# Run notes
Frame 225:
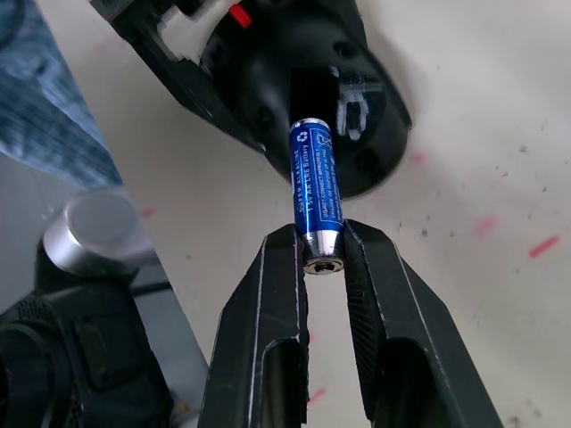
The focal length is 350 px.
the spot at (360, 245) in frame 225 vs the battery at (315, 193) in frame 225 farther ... the battery at (315, 193) in frame 225
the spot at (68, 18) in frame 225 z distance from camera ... 23.8 centimeters
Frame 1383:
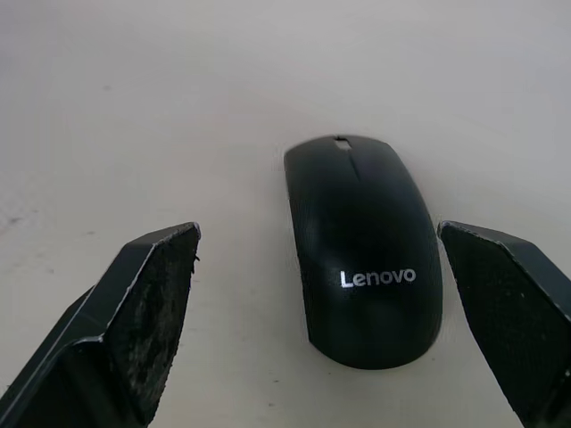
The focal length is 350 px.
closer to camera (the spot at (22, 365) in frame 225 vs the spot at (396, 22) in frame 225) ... the spot at (396, 22) in frame 225
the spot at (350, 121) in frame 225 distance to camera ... 13.7 centimeters
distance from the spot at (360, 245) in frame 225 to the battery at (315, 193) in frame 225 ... 2.8 centimeters
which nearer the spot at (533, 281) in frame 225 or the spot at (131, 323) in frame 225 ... the spot at (533, 281) in frame 225
